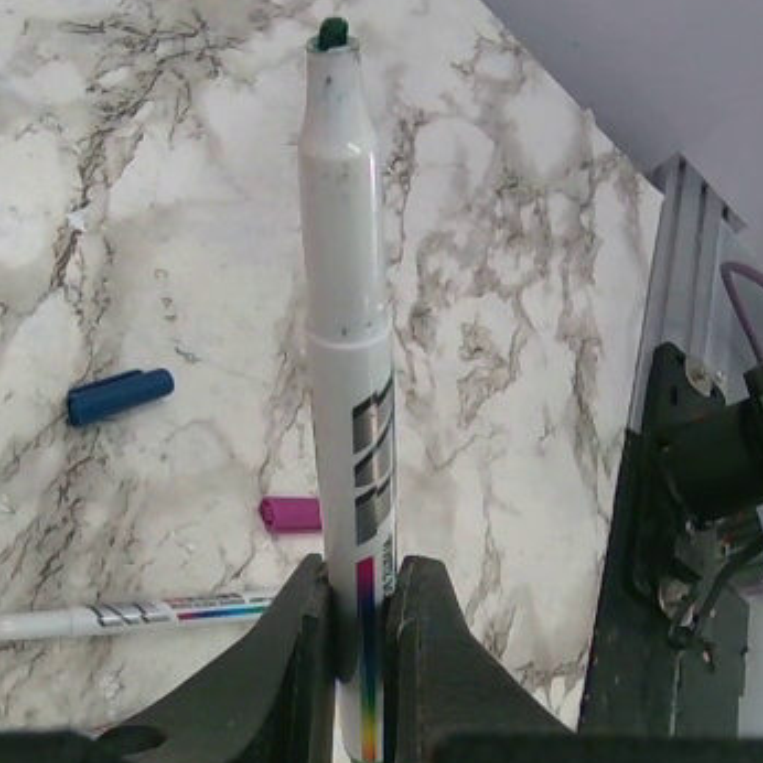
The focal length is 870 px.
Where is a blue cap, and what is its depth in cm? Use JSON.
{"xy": [91, 402], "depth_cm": 30.1}
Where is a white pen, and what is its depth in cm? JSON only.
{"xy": [342, 217], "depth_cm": 8.3}
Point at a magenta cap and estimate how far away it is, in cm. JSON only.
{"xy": [287, 514], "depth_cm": 34.1}
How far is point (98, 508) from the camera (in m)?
0.300
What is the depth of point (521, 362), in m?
0.485
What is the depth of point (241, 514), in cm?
33.6
